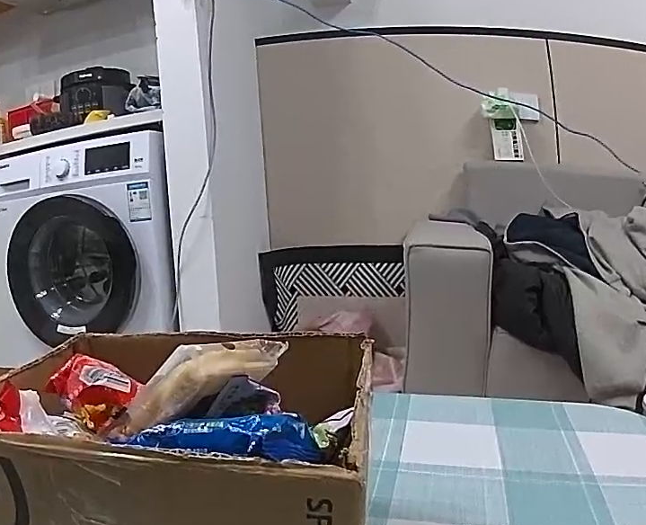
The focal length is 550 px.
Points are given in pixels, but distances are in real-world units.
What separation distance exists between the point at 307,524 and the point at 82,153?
1.882m

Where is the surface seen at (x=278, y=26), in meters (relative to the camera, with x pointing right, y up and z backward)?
(-0.168, 1.191, -2.595)

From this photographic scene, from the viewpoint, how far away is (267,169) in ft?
8.587

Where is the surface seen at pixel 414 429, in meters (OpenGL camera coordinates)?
(0.084, -0.143, -0.470)

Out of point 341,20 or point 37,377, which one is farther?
point 341,20

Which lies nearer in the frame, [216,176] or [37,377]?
[37,377]

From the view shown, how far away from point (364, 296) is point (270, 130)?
0.893 meters

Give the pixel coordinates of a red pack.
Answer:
[87,384]

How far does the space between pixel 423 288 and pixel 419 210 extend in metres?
1.102

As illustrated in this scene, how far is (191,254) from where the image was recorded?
6.183 ft

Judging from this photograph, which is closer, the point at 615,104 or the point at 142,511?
the point at 142,511

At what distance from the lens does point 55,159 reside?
1.809 metres

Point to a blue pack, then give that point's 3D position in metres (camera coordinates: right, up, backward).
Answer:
(224, 435), at (-0.038, -0.067, -0.204)

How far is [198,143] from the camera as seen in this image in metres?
1.852

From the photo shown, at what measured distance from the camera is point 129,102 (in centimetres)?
195.3

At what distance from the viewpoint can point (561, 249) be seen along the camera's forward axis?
168.0 cm

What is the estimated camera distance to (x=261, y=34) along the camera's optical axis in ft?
8.528

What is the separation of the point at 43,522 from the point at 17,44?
3252 millimetres

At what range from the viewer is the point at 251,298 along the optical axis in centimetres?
228.4
